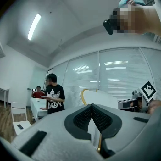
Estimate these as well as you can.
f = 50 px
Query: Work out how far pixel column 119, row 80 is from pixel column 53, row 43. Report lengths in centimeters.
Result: Close to 316.4 centimeters.
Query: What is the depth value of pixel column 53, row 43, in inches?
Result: Looks like 78.4 inches.
